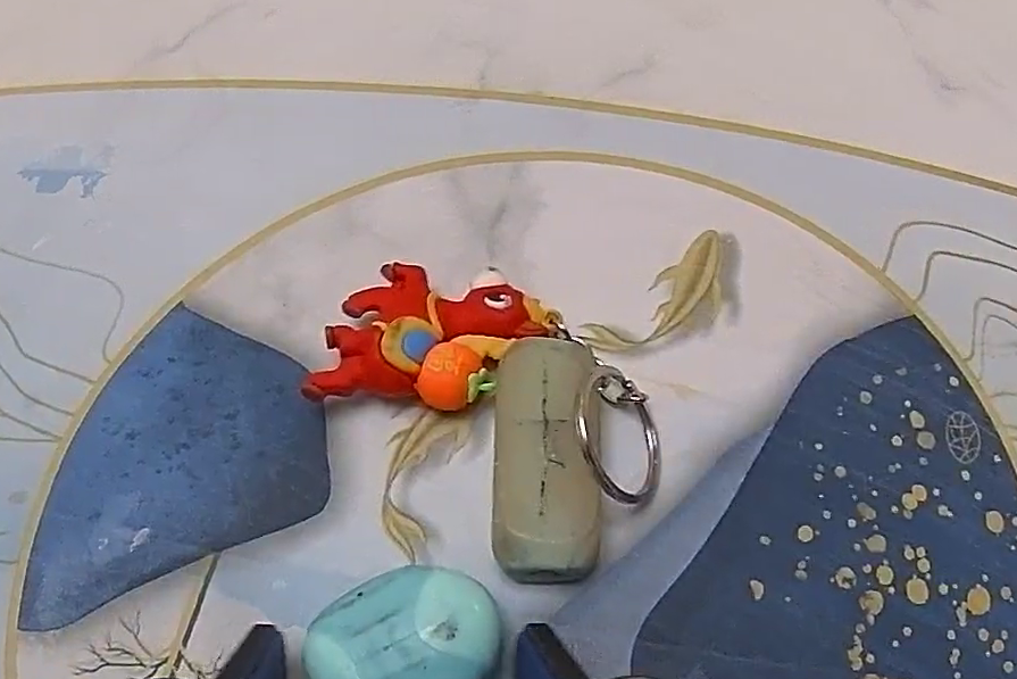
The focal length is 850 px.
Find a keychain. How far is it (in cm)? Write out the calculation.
Location: (550, 481)
Endpoints: (575, 581), (577, 341)
Apparent size = √((577 - 575)² + (581 - 341)²) = 240 px
Real size ≈ 5.0 cm
Distance from the camera = focal length · real size / apparent size = 850 · 5.0 / 240 = 17.7 cm
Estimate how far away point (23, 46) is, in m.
0.287
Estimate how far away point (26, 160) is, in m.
0.256
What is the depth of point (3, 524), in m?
0.201
